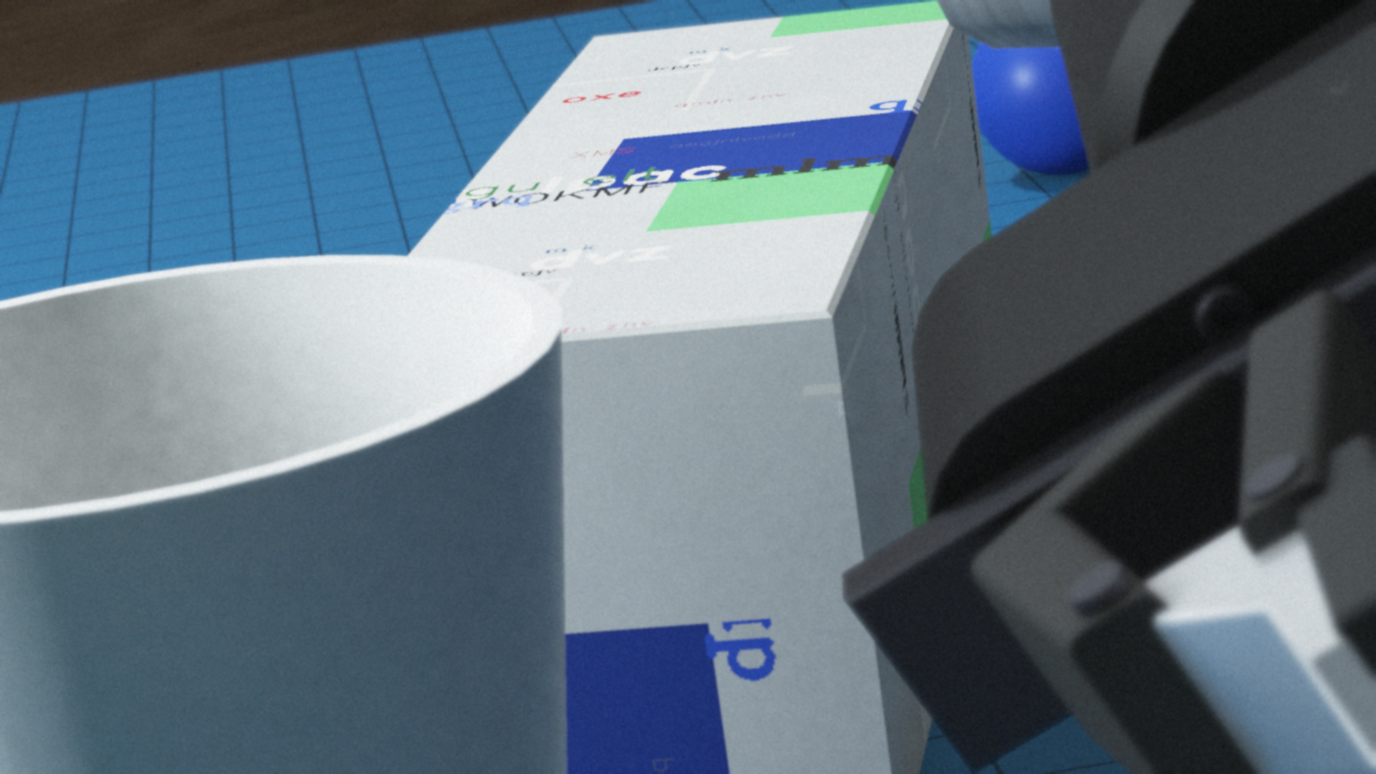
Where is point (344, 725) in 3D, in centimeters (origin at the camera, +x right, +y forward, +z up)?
(-3.3, 35.5, -3.2)

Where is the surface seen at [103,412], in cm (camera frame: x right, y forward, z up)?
(-6.6, 42.4, -0.3)

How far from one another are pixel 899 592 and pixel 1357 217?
0.05 meters

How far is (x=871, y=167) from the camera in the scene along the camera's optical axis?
0.55m

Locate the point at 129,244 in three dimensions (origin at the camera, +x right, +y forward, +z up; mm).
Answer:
(-136, 908, 35)

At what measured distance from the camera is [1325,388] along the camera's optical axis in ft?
0.91

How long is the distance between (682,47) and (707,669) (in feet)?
0.63

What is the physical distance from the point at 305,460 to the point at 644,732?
0.16 meters

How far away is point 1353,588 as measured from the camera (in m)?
0.25

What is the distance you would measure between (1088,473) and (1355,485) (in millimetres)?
33

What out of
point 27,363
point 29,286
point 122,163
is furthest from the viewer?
point 122,163

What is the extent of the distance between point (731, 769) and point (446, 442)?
0.15m

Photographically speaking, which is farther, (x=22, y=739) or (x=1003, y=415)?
(x=22, y=739)

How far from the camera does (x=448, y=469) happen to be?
356mm

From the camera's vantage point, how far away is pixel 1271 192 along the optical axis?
30.3cm

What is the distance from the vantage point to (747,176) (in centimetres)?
55.3

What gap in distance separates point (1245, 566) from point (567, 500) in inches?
8.98

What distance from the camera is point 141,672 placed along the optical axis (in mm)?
346

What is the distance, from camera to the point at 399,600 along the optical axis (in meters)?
0.35

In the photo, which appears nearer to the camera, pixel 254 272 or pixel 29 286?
pixel 254 272

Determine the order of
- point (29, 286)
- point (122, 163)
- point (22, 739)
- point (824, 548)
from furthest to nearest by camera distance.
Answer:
point (122, 163) > point (29, 286) > point (824, 548) > point (22, 739)

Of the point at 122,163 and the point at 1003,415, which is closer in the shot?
the point at 1003,415

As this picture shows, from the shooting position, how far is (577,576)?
0.49 metres
